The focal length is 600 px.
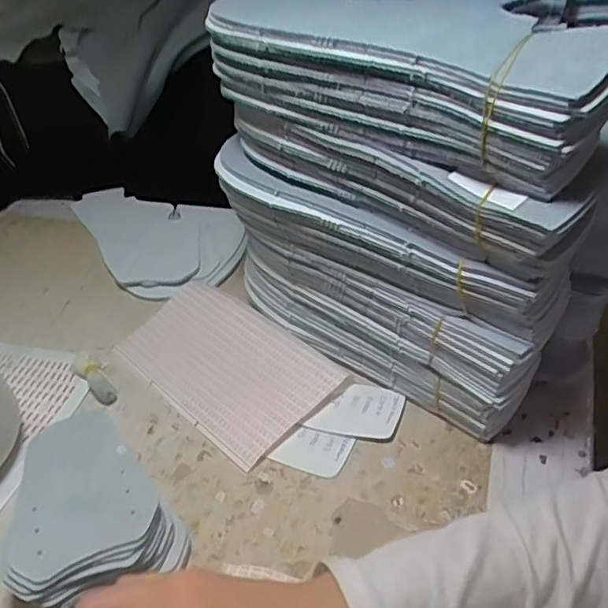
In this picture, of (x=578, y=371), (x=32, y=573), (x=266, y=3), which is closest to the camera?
(x=32, y=573)

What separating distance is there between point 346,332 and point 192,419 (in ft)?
0.466

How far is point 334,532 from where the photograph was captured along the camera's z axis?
396 millimetres

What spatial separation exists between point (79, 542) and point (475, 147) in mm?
316

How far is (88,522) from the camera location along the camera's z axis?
370mm

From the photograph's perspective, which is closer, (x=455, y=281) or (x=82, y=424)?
(x=455, y=281)

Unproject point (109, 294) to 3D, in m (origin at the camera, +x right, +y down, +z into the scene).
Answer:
(-0.202, -0.010, 0.629)

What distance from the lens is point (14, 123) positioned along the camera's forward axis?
40.06 inches

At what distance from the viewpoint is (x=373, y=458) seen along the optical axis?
43.6 cm

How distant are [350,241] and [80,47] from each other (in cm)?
170.7

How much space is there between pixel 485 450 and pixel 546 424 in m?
0.052

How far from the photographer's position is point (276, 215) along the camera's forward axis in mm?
436

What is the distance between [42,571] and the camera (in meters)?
0.349

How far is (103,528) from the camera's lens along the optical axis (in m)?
0.366

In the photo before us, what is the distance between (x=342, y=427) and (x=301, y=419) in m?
0.032

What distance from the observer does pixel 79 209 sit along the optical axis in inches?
30.74

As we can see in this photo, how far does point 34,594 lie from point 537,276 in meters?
0.334

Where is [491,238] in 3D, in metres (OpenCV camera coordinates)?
(0.100, -0.035, 0.320)

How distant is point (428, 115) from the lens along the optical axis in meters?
0.307

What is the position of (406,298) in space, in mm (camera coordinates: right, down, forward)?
(70, -3, 409)

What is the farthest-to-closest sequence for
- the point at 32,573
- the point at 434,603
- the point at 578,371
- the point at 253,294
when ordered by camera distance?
1. the point at 253,294
2. the point at 578,371
3. the point at 32,573
4. the point at 434,603

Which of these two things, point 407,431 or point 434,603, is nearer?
point 434,603

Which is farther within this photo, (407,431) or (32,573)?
(407,431)
